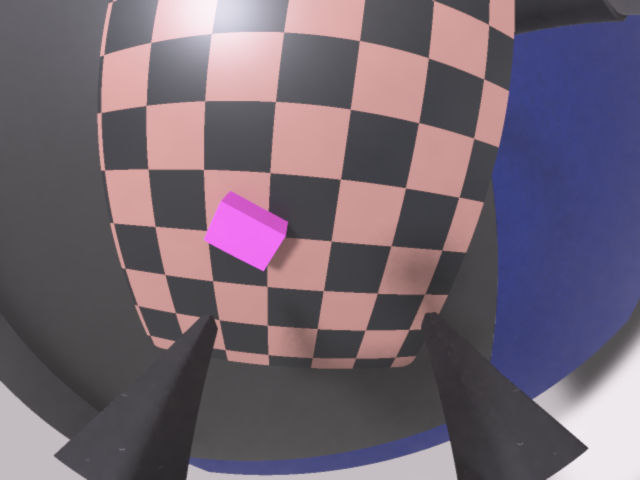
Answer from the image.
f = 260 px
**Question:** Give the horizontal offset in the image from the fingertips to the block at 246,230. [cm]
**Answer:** left: 3.9 centimeters

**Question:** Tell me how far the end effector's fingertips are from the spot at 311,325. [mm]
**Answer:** 102 millimeters

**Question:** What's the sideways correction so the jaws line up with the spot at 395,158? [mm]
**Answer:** right: 44 millimeters

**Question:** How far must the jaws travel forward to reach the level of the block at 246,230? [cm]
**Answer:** 5.1 centimeters

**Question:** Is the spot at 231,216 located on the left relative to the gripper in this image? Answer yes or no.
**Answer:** yes

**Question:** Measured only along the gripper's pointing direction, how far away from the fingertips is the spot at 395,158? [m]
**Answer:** 0.073 meters

